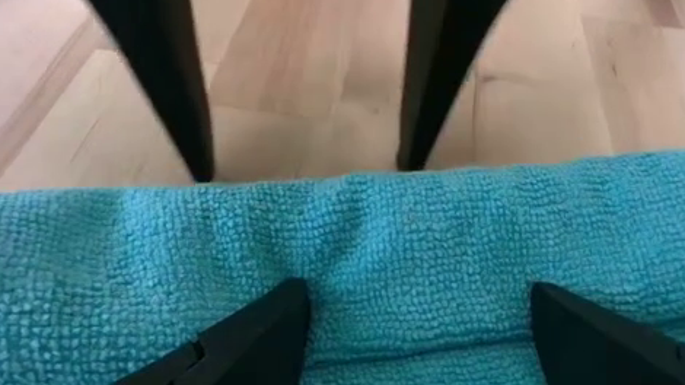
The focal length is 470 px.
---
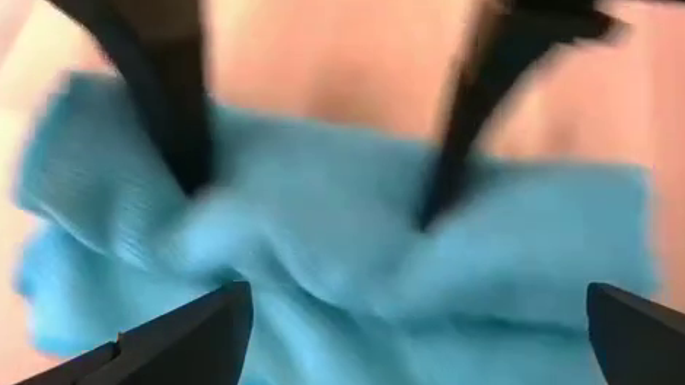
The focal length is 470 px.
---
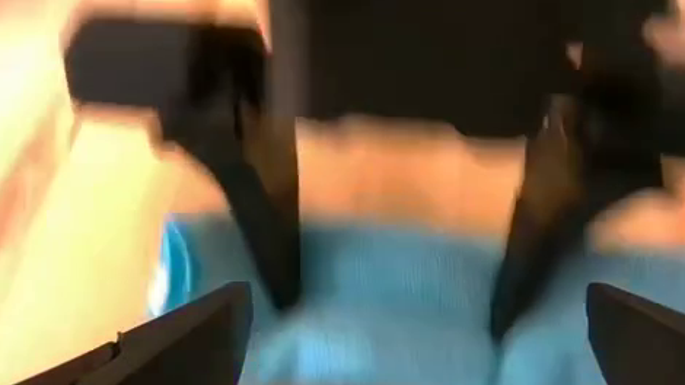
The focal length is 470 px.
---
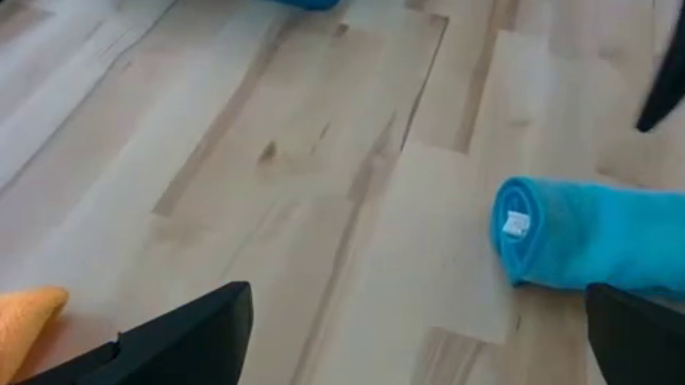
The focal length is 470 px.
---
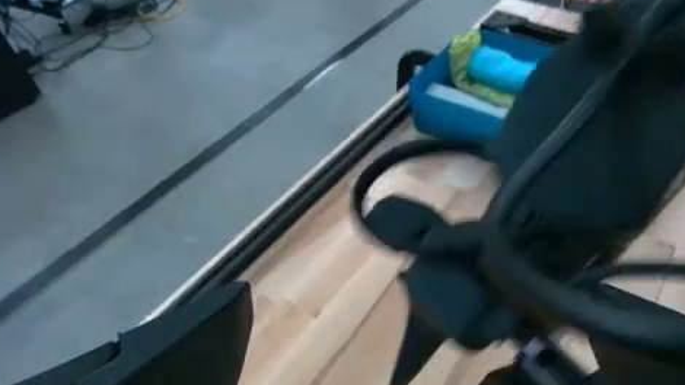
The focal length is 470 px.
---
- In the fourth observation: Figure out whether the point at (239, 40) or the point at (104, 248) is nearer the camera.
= point at (104, 248)
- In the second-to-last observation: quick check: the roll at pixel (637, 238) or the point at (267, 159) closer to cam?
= roll at pixel (637, 238)
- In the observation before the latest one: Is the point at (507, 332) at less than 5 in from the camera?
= No
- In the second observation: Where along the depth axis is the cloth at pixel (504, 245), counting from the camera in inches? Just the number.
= 5.1
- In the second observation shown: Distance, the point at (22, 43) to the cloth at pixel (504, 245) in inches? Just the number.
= 8.0
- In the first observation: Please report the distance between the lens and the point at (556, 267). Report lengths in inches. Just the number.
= 4.1
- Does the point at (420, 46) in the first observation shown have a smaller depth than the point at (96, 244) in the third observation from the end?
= Yes
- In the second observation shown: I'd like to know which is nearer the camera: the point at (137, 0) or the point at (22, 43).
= point at (137, 0)
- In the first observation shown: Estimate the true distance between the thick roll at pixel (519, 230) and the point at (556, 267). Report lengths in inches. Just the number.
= 0.5
